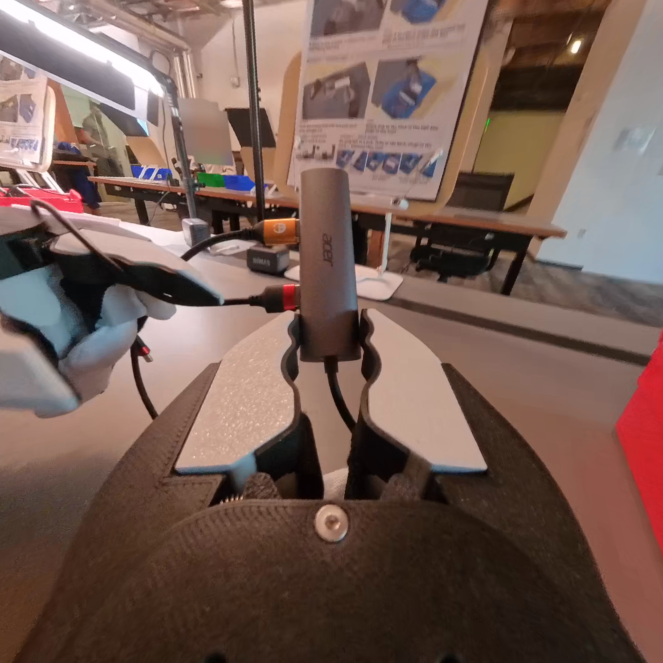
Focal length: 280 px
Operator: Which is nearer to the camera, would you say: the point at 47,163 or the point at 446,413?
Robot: The point at 446,413 is the nearer one.
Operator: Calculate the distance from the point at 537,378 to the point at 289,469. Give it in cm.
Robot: Roughly 36.9 centimeters.
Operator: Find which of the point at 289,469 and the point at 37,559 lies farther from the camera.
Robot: The point at 37,559 sits farther back.
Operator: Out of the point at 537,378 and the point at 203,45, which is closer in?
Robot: It's the point at 537,378.
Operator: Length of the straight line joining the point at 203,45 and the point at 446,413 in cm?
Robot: Just about 666.4 centimeters.
